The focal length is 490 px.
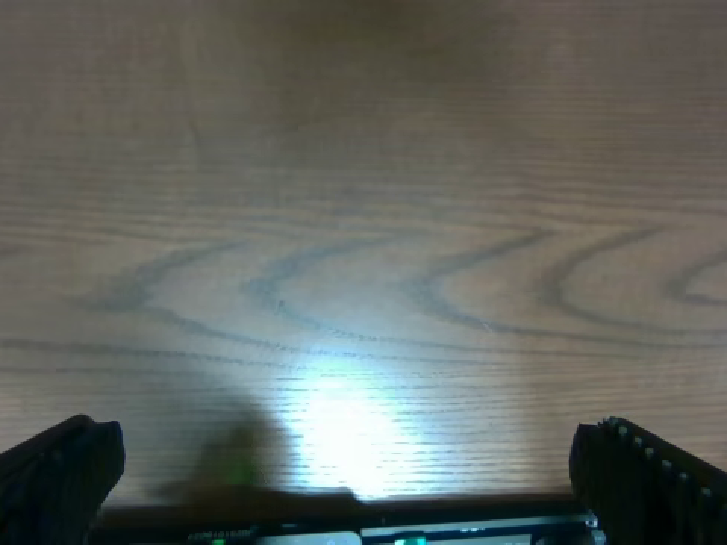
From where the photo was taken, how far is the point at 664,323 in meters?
0.370

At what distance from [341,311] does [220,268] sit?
0.292ft

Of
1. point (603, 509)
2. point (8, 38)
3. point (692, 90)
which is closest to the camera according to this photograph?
point (603, 509)

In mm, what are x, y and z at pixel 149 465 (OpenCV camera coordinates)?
(-155, 140, 350)

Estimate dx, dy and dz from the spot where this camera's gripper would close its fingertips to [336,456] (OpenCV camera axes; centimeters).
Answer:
(-1.6, 10.2, 26.6)

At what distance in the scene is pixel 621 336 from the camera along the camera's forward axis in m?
0.369

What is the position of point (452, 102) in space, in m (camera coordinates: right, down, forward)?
(0.060, -0.117, 0.338)

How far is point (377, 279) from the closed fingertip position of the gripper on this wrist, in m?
0.255

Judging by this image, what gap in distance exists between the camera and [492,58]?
1.105 ft

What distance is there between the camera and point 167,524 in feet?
1.166

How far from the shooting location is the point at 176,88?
12.63 inches

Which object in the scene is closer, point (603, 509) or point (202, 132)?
point (603, 509)

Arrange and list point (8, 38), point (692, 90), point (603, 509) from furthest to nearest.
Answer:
point (692, 90) > point (8, 38) > point (603, 509)

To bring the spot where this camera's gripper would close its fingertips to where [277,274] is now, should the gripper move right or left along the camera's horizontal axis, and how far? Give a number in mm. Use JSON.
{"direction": "left", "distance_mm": 56}

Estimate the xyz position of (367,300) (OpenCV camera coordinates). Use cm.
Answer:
(0.2, 2.0, 34.9)

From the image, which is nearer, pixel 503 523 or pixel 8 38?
pixel 8 38

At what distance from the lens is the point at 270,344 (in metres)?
0.347

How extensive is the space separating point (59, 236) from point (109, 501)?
19.4cm

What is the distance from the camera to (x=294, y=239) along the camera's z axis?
33.9 cm

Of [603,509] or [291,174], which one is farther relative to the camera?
[291,174]

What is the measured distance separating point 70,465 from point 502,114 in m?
0.330

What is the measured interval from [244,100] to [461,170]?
15.4 centimetres

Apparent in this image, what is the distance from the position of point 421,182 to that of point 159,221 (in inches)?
7.13

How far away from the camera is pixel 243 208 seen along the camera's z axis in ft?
1.095

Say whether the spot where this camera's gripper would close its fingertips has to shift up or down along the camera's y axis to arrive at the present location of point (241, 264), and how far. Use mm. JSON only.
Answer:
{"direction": "up", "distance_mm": 40}

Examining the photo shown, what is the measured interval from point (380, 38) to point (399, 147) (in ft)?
0.239

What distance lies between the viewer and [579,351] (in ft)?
1.205
